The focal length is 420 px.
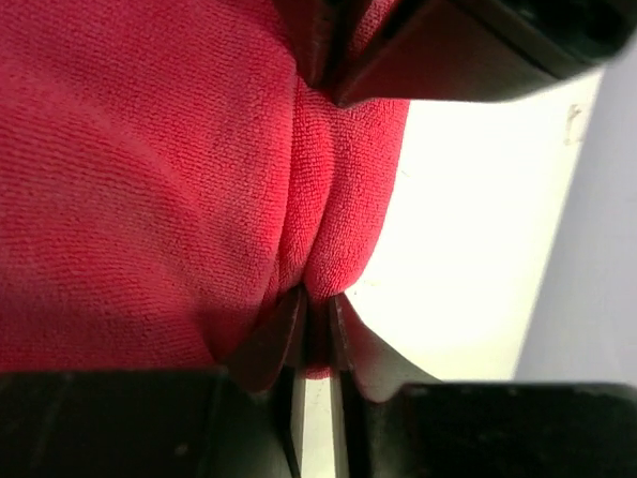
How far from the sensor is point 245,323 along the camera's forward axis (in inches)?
5.24

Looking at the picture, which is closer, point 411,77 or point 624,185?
point 411,77

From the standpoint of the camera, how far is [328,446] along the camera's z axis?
21.7 centimetres

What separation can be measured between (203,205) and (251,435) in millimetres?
76

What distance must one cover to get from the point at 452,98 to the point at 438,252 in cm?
20.3

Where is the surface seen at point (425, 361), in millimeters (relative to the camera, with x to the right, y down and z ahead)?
(75, 87, 294)

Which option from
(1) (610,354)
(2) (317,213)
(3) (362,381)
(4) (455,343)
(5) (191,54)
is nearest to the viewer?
(3) (362,381)

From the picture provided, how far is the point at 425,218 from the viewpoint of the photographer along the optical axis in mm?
247

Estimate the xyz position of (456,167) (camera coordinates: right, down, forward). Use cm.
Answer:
(8.6, -4.5, 26.4)

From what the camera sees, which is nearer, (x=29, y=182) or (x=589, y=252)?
(x=29, y=182)

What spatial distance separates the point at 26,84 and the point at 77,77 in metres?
0.010

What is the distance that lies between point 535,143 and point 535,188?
0.167ft

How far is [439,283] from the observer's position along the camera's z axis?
0.283m

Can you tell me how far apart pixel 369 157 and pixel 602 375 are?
1.770ft

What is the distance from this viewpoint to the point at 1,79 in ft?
0.252

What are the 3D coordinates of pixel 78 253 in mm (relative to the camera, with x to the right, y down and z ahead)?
(-52, 3, 91)

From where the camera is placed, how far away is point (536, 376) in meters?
0.548

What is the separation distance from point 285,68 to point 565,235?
22.08 inches

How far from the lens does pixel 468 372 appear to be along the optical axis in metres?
0.374

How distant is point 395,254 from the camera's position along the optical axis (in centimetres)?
22.9

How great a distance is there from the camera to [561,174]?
481 millimetres

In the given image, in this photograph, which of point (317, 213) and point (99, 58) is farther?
point (317, 213)

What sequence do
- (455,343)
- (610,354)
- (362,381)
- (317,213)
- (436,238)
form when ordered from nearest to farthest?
(362,381) → (317,213) → (436,238) → (455,343) → (610,354)
